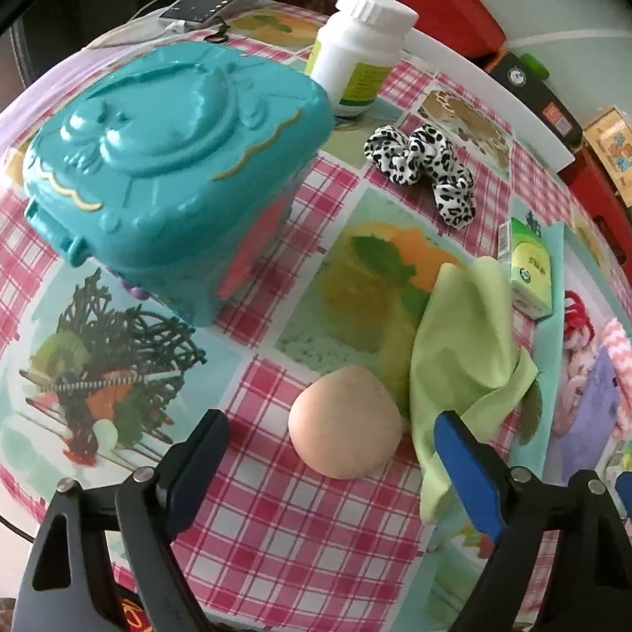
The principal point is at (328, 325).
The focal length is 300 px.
(1) where is the ball relative to the camera? answer as x, y, z in millimetres, using x right, y down, z forward.
Solution: (6, 36, 118)
